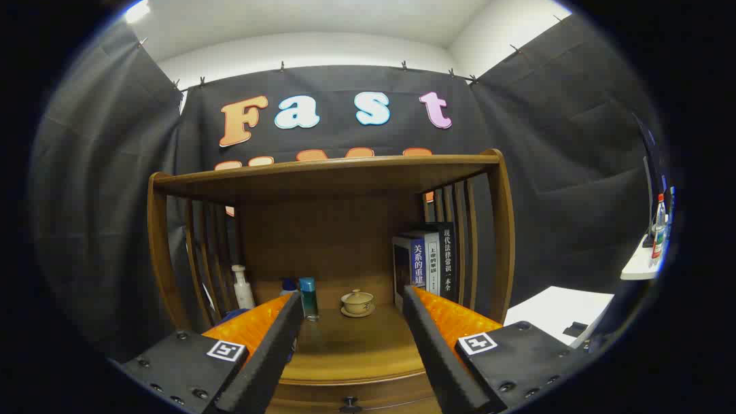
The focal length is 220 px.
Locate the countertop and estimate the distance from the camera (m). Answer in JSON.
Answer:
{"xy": [351, 347], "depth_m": 0.386}

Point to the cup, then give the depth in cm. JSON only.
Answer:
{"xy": [357, 302], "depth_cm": 52.7}

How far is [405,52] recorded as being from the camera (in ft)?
4.895

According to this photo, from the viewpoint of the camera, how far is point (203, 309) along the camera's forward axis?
0.310 metres

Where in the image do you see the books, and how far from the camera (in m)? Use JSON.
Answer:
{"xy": [429, 262], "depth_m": 0.464}

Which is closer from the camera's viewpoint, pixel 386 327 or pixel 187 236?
pixel 187 236

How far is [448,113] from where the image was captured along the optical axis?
126.5cm

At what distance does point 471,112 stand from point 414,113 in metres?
0.482

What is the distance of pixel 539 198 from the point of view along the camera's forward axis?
0.986 meters

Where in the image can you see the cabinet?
(330, 187)

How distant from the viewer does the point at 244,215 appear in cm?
59.7

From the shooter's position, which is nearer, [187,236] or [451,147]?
[187,236]

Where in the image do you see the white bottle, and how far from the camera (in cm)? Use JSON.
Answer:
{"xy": [242, 287], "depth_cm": 47.2}

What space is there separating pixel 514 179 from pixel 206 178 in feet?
4.704

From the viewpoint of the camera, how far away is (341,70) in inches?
47.88

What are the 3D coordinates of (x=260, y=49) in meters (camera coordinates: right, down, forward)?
(-0.858, -1.516, 1.230)

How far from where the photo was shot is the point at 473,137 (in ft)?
4.139

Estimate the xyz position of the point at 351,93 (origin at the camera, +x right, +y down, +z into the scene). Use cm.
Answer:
(-8.8, -78.0, 117.1)

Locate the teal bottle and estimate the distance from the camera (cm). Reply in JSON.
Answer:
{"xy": [308, 298], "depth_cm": 51.9}

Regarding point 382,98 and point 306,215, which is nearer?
point 306,215

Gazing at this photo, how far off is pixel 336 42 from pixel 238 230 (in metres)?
1.892

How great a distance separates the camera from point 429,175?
39.5 centimetres

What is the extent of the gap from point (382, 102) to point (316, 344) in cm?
133.6
